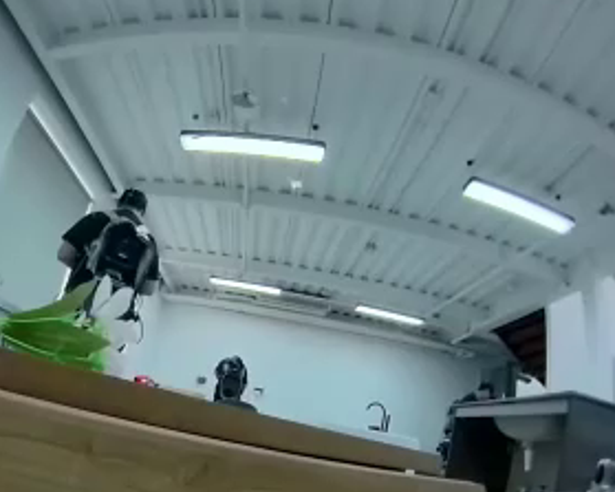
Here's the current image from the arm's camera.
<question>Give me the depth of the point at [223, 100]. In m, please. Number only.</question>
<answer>2.957</answer>
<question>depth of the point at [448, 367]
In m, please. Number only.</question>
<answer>6.308</answer>
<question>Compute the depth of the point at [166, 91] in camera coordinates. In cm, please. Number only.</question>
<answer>283.2</answer>
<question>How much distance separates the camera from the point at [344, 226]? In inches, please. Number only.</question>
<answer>181.2</answer>
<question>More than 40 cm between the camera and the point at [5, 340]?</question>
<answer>nope</answer>
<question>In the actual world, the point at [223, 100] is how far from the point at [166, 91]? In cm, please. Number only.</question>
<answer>49.7</answer>
